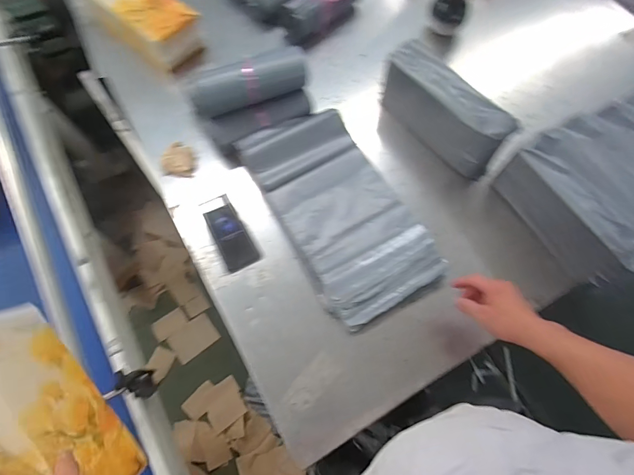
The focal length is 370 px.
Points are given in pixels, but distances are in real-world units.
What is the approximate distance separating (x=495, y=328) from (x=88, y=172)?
5.503 ft

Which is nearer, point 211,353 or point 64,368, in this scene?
point 64,368

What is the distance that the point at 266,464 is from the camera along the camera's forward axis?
4.281ft

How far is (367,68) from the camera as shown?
3.220 ft

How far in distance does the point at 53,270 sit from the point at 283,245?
495 mm

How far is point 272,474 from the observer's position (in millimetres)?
1297

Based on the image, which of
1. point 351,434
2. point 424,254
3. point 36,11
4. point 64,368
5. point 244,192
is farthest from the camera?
point 36,11

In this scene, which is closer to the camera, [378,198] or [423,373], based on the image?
[423,373]

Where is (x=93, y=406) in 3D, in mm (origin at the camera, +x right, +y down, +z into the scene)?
(-332, 252, 570)

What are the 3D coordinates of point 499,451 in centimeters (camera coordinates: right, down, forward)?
(15.9, 18.6, 31.8)

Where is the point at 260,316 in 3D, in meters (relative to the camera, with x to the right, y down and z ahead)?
(-0.105, 0.148, 0.706)

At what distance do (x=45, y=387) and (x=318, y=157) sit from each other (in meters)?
0.60

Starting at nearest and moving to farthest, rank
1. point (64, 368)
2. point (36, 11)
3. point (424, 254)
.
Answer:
point (64, 368), point (424, 254), point (36, 11)

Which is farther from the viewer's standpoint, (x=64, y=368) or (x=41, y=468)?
(x=64, y=368)

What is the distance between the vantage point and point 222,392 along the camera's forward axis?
1364mm

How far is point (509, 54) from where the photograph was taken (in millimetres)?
1370

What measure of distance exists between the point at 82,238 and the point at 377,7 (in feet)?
3.35

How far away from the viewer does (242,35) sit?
47.59 inches

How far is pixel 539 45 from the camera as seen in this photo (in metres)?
1.31

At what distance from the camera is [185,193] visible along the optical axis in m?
0.85

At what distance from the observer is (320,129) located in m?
0.82

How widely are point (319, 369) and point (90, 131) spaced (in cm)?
168.1

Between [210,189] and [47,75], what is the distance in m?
1.55
